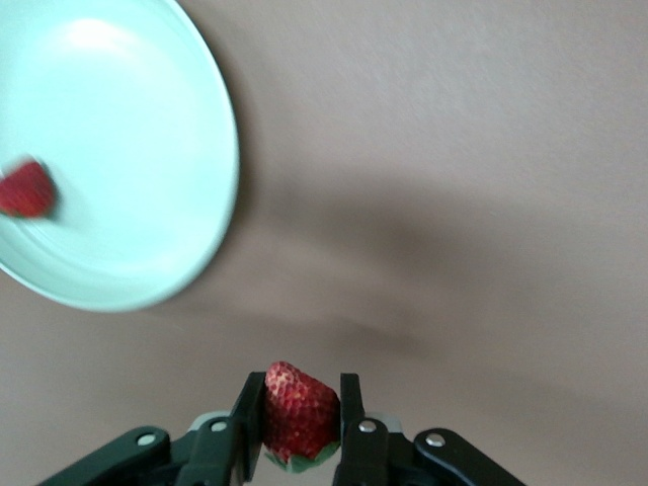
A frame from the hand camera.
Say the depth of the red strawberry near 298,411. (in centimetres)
13.7 centimeters
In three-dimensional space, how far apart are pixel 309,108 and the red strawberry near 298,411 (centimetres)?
15.3 centimeters
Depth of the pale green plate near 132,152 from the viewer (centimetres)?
23.4 centimeters
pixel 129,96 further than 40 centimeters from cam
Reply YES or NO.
NO
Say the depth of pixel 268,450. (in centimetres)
14.2 centimeters
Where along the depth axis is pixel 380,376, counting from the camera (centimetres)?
24.9 centimeters
